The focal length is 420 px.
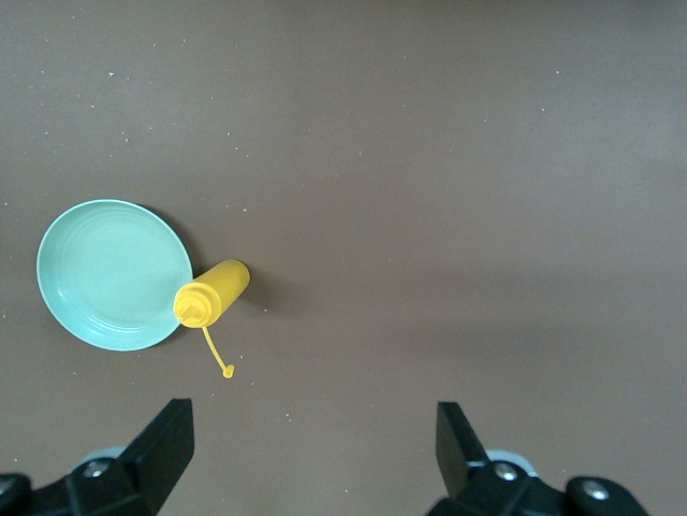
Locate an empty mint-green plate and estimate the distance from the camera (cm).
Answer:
[108, 275], 54.4 cm

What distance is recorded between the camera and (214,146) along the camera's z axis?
519 mm

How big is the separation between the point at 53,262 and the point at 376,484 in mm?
541

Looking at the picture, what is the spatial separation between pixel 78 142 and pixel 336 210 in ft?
1.098

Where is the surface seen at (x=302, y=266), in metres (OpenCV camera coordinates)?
(-0.058, 0.008, 0.548)

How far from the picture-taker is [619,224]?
1.774ft

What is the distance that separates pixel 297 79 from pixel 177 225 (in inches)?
9.43

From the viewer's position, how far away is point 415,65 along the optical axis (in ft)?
1.645

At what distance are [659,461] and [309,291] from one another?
1.885ft

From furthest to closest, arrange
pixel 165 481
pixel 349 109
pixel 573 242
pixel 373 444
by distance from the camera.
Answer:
1. pixel 373 444
2. pixel 573 242
3. pixel 349 109
4. pixel 165 481

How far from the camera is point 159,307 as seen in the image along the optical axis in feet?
1.807

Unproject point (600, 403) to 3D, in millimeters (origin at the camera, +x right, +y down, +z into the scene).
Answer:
(365, 206, 591)

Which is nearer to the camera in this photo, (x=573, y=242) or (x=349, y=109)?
(x=349, y=109)

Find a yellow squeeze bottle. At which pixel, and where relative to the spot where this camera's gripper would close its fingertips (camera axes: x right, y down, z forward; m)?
[212, 292], offset (-0.123, -0.027, 0.251)

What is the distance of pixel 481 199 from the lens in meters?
0.533

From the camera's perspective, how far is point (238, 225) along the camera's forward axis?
1.764 ft

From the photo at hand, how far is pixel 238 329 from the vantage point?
565 mm

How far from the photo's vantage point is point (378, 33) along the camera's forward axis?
19.46 inches

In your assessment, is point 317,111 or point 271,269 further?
point 271,269
